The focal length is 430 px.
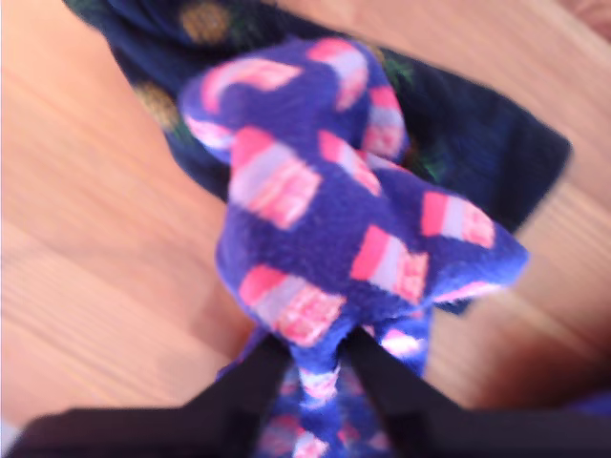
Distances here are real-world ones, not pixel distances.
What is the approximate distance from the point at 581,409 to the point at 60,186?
0.692ft

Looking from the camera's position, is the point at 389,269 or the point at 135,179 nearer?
the point at 389,269

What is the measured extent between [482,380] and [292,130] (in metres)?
0.144

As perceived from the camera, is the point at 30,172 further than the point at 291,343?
Yes

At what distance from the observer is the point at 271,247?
0.087m

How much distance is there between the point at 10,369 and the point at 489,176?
0.698ft

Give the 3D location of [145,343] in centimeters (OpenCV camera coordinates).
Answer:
(-7.0, 4.7, 18.4)

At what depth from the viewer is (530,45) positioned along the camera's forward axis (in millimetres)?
156

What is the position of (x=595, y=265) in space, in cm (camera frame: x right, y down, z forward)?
(11.2, 1.4, 17.2)

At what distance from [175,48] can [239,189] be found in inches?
2.54

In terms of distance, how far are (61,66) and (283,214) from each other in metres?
0.127

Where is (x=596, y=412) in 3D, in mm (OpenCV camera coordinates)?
(97, 62, 148)

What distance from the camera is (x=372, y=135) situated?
0.124 meters

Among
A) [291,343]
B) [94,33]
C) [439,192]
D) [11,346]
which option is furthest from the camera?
[11,346]

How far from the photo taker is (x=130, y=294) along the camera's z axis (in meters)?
0.179

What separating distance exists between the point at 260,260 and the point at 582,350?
0.159 meters

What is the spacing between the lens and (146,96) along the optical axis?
140mm

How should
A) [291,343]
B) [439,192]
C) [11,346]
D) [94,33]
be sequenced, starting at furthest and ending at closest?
1. [11,346]
2. [94,33]
3. [439,192]
4. [291,343]

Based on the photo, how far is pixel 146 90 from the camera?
0.455 ft

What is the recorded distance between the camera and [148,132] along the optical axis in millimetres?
165

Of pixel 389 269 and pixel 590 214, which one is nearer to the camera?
pixel 389 269

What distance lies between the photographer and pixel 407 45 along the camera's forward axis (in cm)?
15.7

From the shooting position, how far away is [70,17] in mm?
158
